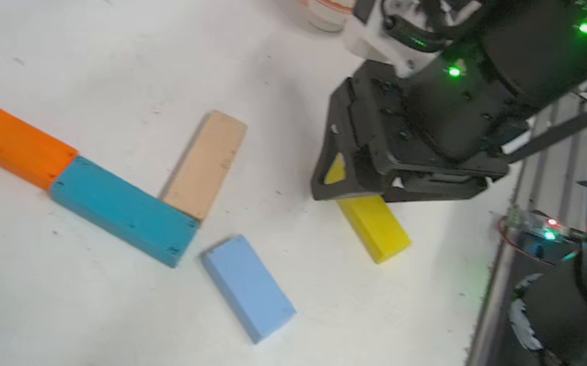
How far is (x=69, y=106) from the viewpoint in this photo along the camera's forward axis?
33.7 cm

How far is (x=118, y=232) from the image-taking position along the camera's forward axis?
0.297 metres

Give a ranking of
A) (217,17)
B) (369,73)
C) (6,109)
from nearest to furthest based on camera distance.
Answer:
1. (369,73)
2. (6,109)
3. (217,17)

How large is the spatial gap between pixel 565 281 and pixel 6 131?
1.184ft

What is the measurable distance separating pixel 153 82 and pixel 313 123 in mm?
134

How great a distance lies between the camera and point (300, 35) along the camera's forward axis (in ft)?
1.541

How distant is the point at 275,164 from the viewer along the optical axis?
37.2 cm

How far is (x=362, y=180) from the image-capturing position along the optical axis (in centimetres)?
28.4

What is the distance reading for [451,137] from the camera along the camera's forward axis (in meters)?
0.265

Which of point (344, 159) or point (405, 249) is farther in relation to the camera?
point (405, 249)

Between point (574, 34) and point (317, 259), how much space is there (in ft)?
0.651

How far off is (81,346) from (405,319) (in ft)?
0.679

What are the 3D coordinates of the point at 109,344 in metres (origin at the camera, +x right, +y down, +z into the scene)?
(-0.102, 0.085, 0.264)

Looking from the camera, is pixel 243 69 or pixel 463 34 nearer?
pixel 463 34

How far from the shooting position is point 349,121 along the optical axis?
0.954 ft

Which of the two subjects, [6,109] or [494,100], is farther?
[6,109]

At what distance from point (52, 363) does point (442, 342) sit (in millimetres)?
244

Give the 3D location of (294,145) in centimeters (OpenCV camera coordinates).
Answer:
(0.1, -2.8, 38.9)

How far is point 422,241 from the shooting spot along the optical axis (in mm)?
378

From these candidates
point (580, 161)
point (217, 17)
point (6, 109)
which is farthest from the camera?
point (580, 161)

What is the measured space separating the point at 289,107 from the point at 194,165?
0.111m

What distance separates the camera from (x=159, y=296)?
0.945 feet

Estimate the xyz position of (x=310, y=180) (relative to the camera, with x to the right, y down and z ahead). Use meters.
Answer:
(0.012, -0.001, 0.352)
